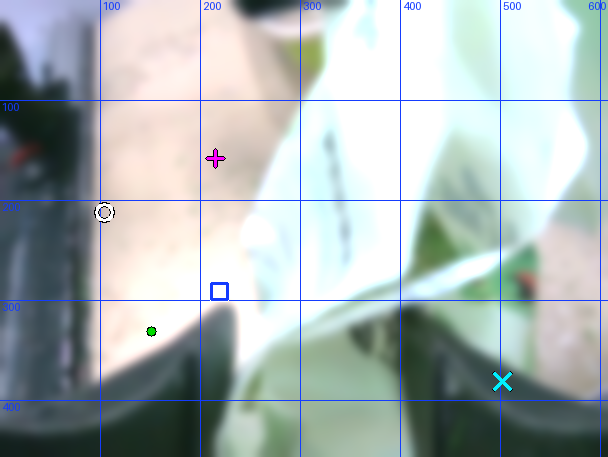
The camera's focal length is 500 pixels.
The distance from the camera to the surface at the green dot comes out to 41.9 cm.
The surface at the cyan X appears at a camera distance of 8.6 cm.
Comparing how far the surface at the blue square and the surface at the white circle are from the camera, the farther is the surface at the white circle.
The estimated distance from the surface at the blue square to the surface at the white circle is 19.8 cm.
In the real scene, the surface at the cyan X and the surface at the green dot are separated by 37.7 cm, point to point.
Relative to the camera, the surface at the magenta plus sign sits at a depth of 51.3 cm.
